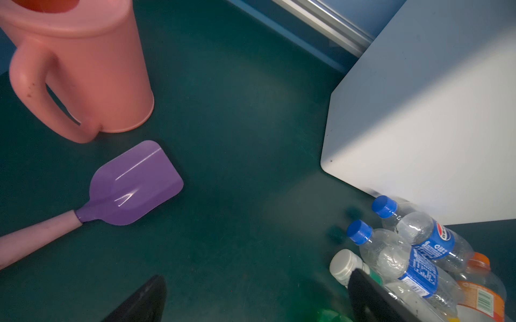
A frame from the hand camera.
Turn the image a quarter turn counterclockwise. Which of the purple scoop at <133, 184> or the white-capped bottle at <344, 265> would then be further left?
a) the purple scoop
b) the white-capped bottle
Answer: a) the purple scoop
If the purple scoop at <133, 184> were in the middle of the frame, which direction, left or right, would the camera turn to put the white-capped bottle at <344, 265> there instead?
a) right
b) left
Answer: a) right
To move the view from the purple scoop at <133, 184> over to the white-capped bottle at <344, 265>, should the frame pan left or right?
a) right
b) left
Answer: a) right
If you slide a card upward over the picture from the bottom, which of the purple scoop at <133, 184> or the white-capped bottle at <344, 265> disappears sooner?
a) the purple scoop
b) the white-capped bottle
Answer: b) the white-capped bottle
